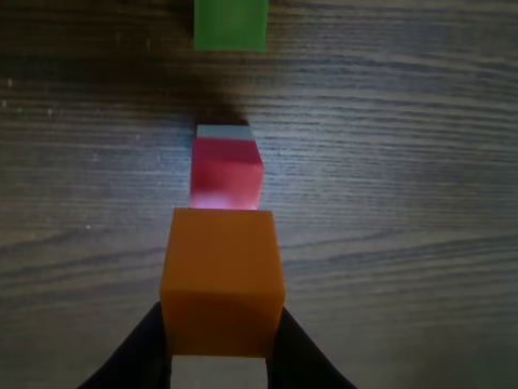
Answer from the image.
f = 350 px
(1) Tell me the distance between the camera and the larger red block. No need to be exact.
Solution: 0.12 meters
(2) Quick check: the orange cube wider than 0.05 meters? Return a boolean.
Solution: false
